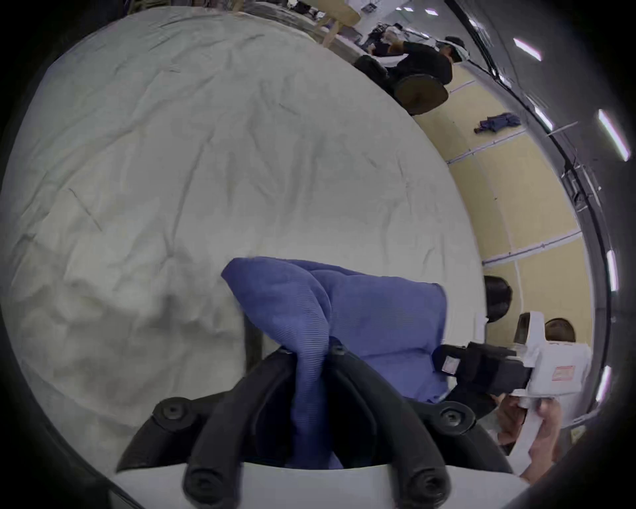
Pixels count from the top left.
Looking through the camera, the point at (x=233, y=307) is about 110 millimetres away.
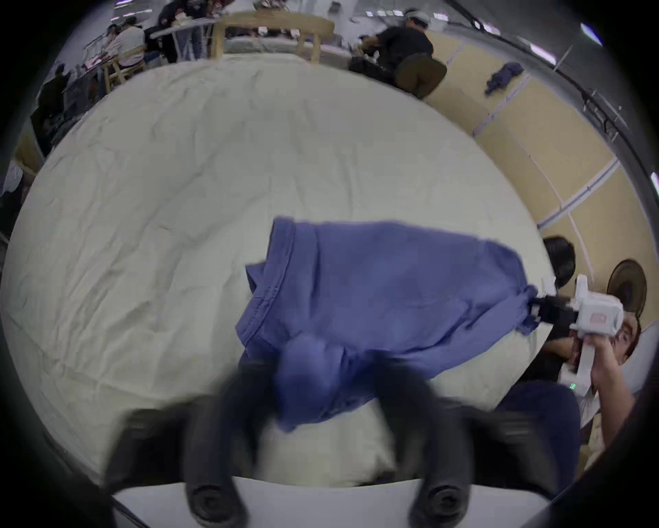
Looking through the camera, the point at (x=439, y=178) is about 312 millimetres away.
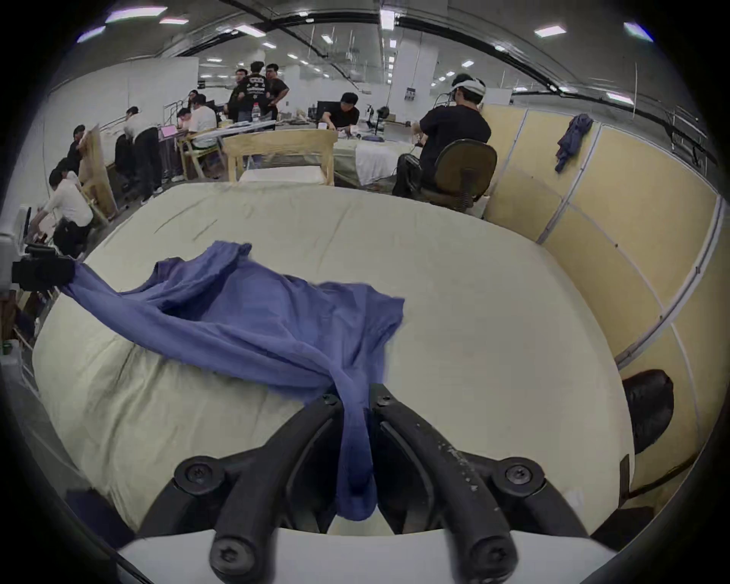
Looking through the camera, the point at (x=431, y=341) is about 371 millimetres away.
